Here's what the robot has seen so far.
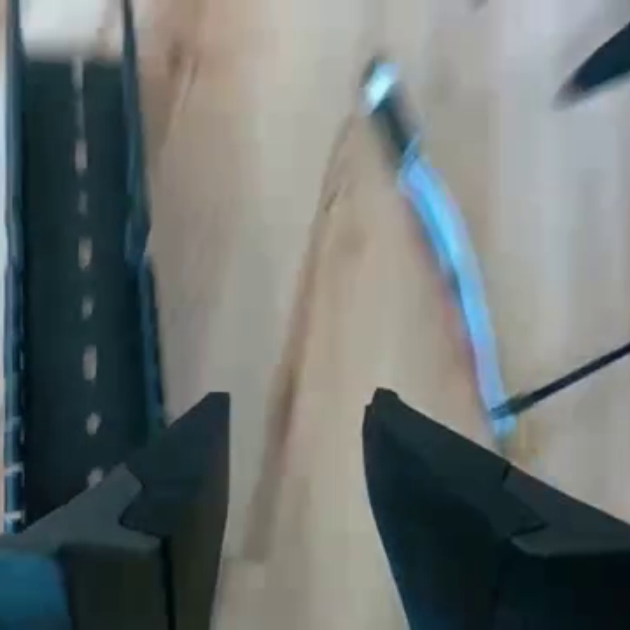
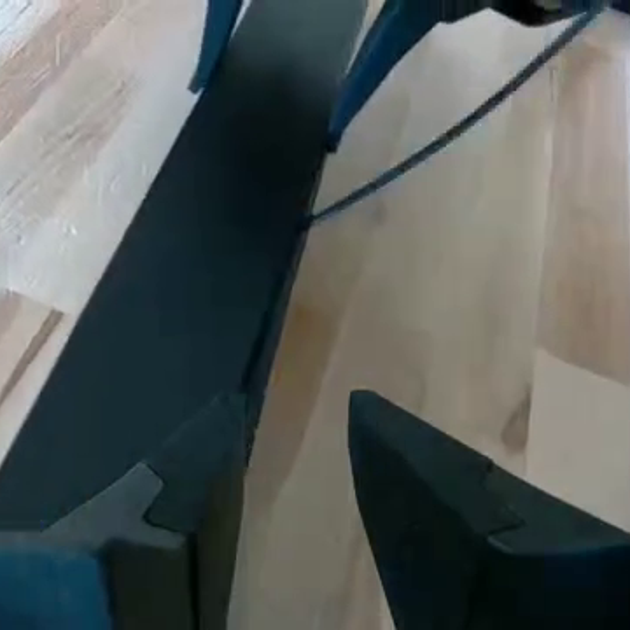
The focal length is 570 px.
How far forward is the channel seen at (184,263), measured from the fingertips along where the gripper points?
7.3 centimeters
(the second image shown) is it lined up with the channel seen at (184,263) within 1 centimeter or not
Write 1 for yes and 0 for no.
0
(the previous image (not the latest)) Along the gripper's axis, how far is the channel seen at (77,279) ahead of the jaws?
14.2 centimeters
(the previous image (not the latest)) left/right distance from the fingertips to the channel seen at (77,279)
8.1 centimeters to the left
